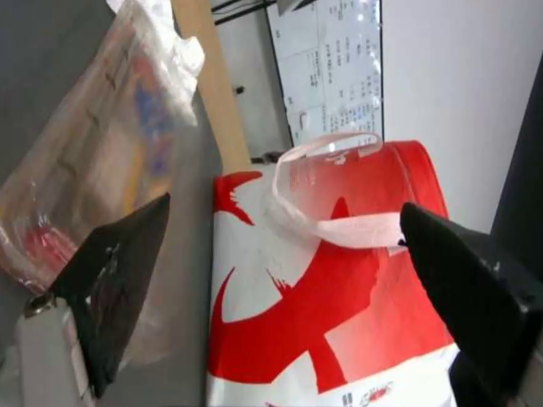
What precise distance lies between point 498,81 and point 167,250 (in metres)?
3.43

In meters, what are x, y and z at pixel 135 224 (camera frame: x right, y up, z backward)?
(-0.044, -0.005, -0.097)

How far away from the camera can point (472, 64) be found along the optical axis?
2.75 metres

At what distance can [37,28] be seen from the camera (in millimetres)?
180

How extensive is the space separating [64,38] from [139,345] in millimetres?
173

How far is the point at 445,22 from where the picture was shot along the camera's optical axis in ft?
8.52

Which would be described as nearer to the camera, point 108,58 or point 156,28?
point 108,58

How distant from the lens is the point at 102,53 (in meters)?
0.24

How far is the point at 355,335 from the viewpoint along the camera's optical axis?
0.29 m

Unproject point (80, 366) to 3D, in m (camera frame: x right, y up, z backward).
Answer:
(-0.044, -0.029, -0.068)

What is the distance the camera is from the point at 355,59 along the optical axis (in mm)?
2880

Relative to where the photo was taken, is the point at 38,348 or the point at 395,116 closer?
the point at 38,348

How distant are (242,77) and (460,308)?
10.872 ft

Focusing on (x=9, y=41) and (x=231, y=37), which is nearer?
(x=9, y=41)

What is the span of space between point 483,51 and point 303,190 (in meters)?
3.10

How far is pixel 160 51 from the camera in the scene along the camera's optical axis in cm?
32.5

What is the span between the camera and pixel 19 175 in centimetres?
15.2
